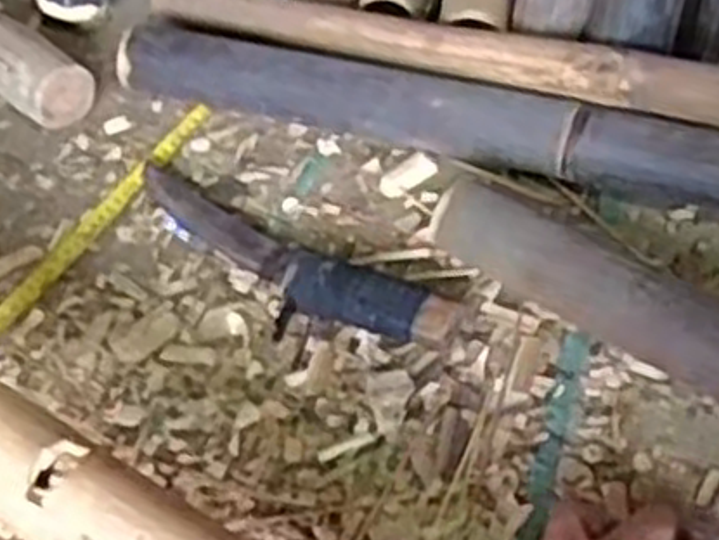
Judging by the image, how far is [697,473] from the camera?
2.344ft

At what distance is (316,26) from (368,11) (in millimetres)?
45

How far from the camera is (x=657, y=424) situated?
0.74 metres

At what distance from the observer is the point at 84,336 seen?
2.738ft

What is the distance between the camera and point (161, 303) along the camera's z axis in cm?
84.6

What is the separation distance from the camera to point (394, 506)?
2.367 feet

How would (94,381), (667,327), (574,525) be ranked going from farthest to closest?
(94,381) → (667,327) → (574,525)

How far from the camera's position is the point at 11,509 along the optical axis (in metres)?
0.63

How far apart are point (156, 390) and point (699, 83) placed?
1.369 feet

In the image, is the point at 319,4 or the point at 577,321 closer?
the point at 577,321

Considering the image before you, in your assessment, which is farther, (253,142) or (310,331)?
(253,142)

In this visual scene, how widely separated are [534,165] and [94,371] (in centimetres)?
33.9

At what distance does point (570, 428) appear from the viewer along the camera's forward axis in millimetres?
740

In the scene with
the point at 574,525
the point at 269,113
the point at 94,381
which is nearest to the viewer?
the point at 574,525

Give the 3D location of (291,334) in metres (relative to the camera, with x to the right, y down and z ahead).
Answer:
(-0.046, 0.044, 0.813)

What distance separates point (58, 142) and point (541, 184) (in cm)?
39.5

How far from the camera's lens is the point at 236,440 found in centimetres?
76.6

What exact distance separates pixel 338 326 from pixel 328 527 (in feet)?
0.48

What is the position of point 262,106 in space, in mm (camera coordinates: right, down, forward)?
(-76, -128, 927)

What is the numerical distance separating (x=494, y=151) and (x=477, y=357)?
155 mm

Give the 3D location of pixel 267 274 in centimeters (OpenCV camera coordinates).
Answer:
(-6.4, 0.3, 83.3)

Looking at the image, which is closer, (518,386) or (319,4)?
(518,386)

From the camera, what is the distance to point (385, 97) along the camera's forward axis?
86.9 centimetres
